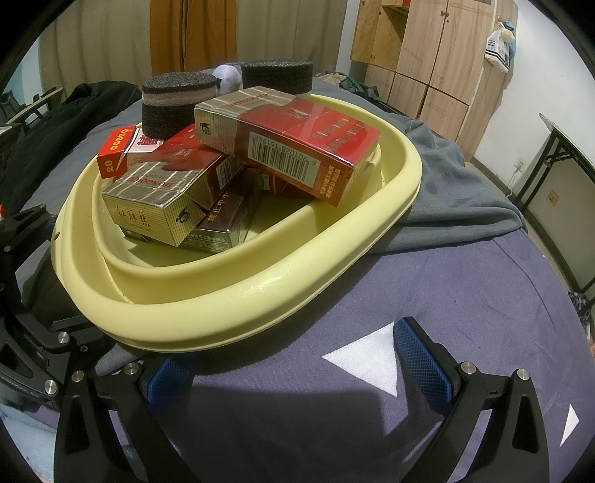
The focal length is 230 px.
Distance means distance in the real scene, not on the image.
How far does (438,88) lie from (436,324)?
1.701 metres

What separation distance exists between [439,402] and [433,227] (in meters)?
0.131

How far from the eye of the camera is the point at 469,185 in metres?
0.178

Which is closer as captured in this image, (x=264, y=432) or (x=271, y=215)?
(x=264, y=432)

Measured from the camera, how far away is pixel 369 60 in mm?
1241

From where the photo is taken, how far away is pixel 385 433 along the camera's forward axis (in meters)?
0.076

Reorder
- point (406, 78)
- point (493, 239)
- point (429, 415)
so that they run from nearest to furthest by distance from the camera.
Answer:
point (429, 415) → point (493, 239) → point (406, 78)

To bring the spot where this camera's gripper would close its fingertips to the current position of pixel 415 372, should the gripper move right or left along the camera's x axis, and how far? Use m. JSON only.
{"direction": "right", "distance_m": 0.052}

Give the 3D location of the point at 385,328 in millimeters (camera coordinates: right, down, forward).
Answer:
(47, 41, 110)

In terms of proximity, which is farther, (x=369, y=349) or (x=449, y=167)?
(x=449, y=167)

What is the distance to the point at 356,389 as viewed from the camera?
3.58 inches

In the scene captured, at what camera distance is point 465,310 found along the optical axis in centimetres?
11.2

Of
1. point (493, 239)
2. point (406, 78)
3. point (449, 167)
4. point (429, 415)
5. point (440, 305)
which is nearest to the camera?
point (429, 415)

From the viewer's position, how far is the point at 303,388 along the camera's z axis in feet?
0.303

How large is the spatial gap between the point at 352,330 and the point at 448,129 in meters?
1.681

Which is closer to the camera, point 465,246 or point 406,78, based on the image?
point 465,246

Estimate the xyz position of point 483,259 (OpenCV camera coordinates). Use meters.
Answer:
(0.144, 0.007, 0.134)

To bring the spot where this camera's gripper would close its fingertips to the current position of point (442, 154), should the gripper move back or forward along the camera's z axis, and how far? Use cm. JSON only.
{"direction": "forward", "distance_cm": 7.6}

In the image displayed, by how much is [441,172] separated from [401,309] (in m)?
0.160

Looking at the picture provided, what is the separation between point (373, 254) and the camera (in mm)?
138

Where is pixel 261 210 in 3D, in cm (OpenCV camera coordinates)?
(-2.2, -2.6, 14.8)

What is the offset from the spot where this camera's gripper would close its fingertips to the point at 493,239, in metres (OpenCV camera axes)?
(0.173, -0.046, 0.019)

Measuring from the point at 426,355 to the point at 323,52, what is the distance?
1.946 m

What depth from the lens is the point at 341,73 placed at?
1449 millimetres

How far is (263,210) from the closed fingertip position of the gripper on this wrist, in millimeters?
69

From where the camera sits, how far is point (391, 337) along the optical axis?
0.106 m
